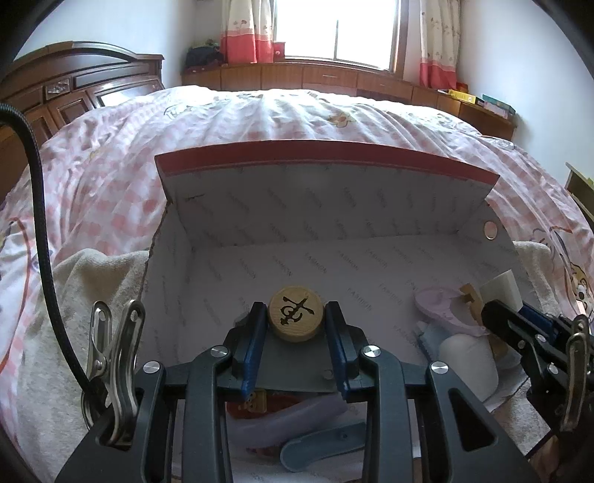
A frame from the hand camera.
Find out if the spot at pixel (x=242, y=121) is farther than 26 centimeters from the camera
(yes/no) yes
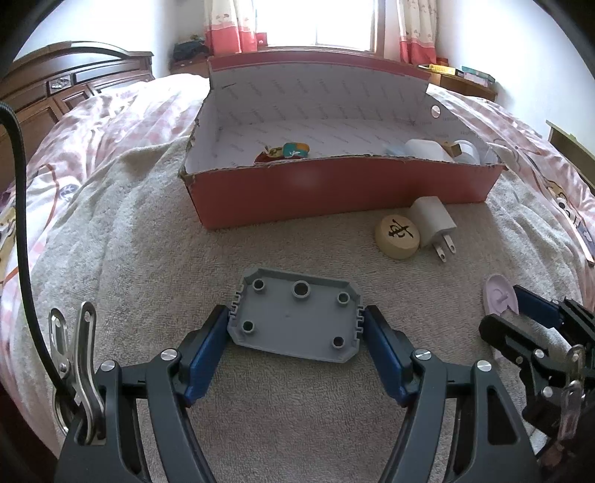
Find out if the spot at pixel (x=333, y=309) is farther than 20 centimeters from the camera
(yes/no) no
